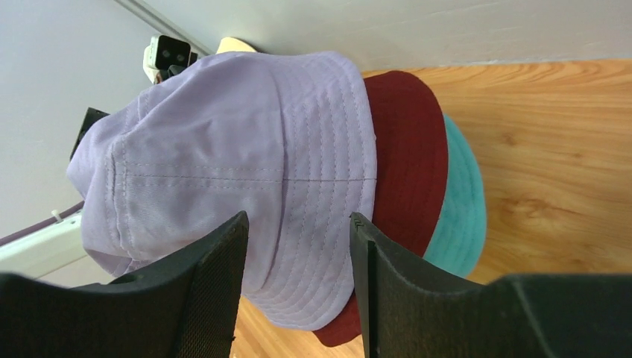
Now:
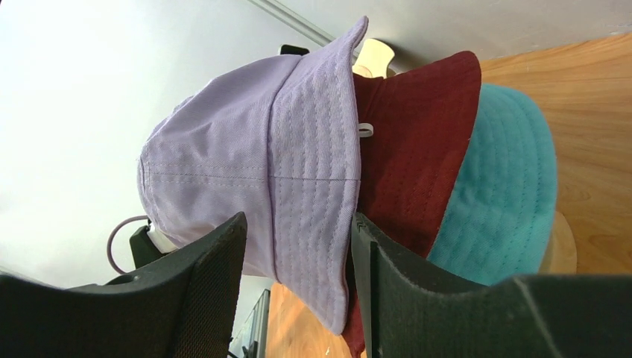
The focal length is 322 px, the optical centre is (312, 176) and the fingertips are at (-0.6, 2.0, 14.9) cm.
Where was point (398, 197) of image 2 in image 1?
[402, 195]
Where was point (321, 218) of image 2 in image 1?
[339, 216]
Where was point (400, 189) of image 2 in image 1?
[403, 189]
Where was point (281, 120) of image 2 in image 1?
[298, 126]
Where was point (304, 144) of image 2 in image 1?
[321, 148]
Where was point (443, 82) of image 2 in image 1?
[410, 102]
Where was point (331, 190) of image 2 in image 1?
[349, 190]
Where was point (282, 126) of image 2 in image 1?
[299, 132]
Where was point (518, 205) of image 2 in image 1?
[461, 196]
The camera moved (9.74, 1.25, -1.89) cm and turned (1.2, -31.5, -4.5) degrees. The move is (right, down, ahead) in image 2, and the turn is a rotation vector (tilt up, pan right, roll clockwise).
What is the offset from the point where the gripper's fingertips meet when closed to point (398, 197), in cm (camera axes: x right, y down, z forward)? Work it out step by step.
In image 1: (402, 195)
Lens distortion: small
With the camera's turn undone = (402, 195) rotated by (-1.2, 31.5, 4.5) degrees = (656, 230)
Parallax in x = 656 - 398 = 258 px
Pixels from centre = 656 - 312 = 344 px
Depth = (focal length · move right - pixels from centre · move ahead) / parallax = (322 · 9.74 - 344 · (-1.89)) / 258 = (3136.28 - (-650.16)) / 258 = 3786.44 / 258 = 14.7 cm
Right of the camera = (x - centre x) · depth / focal length = (398 - 312) · 14.7 / 322 = 3.9 cm
Down from the camera = (y - centre y) · depth / focal length = (197 - 176) · 14.7 / 322 = 1.0 cm
From the fingertips = (right, down, depth) - fingertips = (3.9, 1.0, 14.7) - (-0.6, 2.0, 14.9) = (4.5, -1.0, -0.2) cm
Between the fingers? maybe
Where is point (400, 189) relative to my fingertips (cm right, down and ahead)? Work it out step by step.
In image 1: (403, 189)
Lens distortion: small
With the camera's turn undone = (403, 189) rotated by (-1.2, 31.5, 4.5) degrees = (658, 222)
Parallax in x = 658 - 400 = 258 px
Pixels from centre = 658 - 312 = 346 px
Depth = (focal length · move right - pixels from centre · move ahead) / parallax = (322 · 9.74 - 346 · (-1.89)) / 258 = (3136.28 - (-653.94)) / 258 = 3790.22 / 258 = 14.7 cm
Right of the camera = (x - centre x) · depth / focal length = (400 - 312) · 14.7 / 322 = 4.0 cm
Down from the camera = (y - centre y) · depth / focal length = (189 - 176) · 14.7 / 322 = 0.6 cm
From the fingertips = (right, down, depth) - fingertips = (4.0, 0.6, 14.7) - (-0.6, 2.0, 14.9) = (4.6, -1.4, -0.2) cm
Between the fingers? maybe
